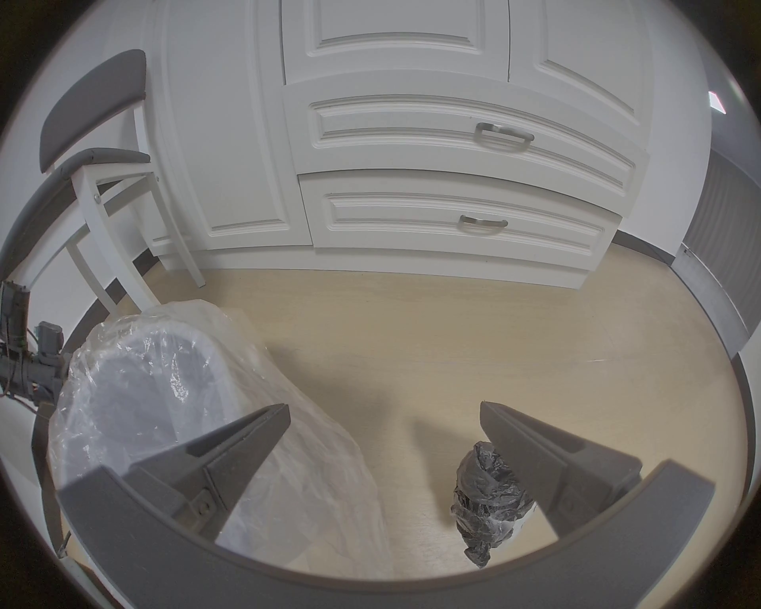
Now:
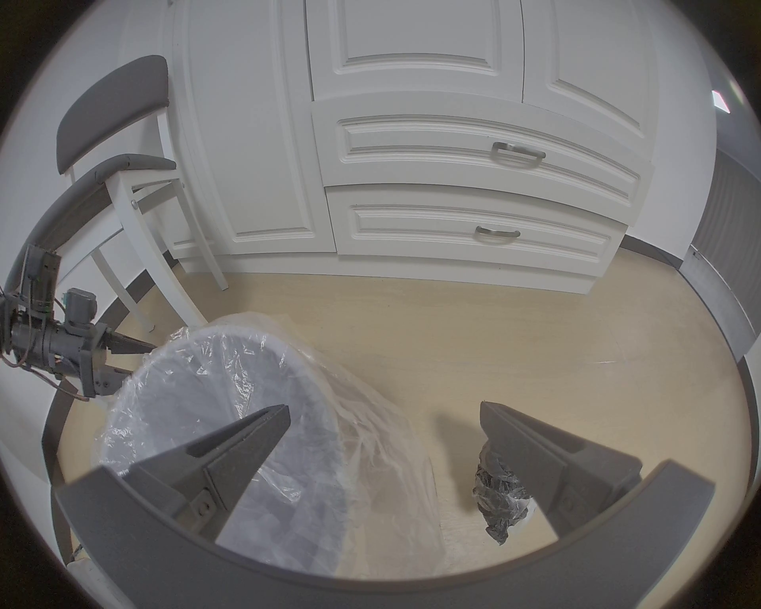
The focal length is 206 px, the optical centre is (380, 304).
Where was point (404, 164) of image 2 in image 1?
[380, 148]
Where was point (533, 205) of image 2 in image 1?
[521, 192]
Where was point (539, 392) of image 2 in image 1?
[529, 393]
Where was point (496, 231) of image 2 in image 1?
[482, 221]
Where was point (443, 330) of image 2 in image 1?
[424, 326]
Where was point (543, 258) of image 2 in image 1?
[533, 250]
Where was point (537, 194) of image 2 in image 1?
[525, 181]
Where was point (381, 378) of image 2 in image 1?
[355, 379]
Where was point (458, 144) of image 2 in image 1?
[438, 126]
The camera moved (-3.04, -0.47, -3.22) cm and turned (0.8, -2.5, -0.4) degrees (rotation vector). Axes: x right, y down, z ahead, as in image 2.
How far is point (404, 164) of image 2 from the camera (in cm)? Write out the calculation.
Same point in image 1: (380, 148)
Lens distortion: too large to triangulate
Estimated depth ≈ 35.3 cm
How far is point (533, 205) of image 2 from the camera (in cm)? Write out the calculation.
Same point in image 1: (521, 192)
Lens distortion: too large to triangulate
Estimated depth ≈ 36.0 cm
